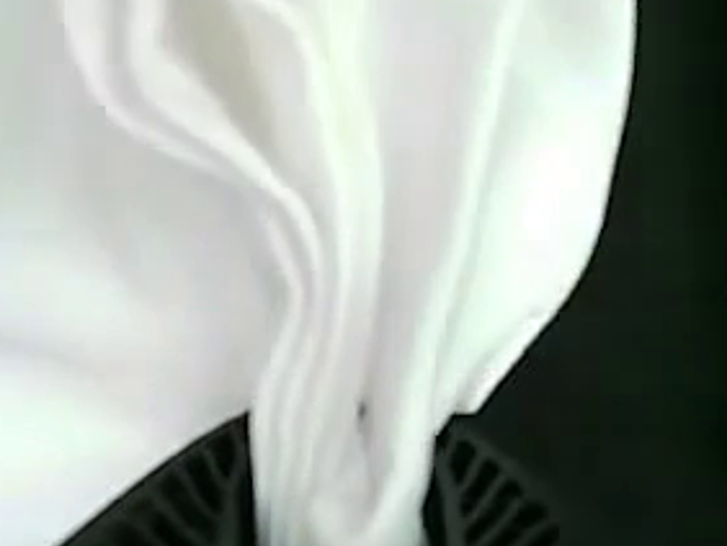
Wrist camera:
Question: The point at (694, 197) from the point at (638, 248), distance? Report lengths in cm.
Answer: roughly 1.0 cm

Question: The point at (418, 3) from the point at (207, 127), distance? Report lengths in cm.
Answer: roughly 2.5 cm

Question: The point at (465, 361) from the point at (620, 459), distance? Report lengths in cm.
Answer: roughly 6.0 cm

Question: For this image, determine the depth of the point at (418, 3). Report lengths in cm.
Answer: I'd say 12.1 cm.

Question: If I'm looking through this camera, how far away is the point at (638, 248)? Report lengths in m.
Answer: Depth: 0.164 m.

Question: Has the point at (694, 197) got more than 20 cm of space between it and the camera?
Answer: No.

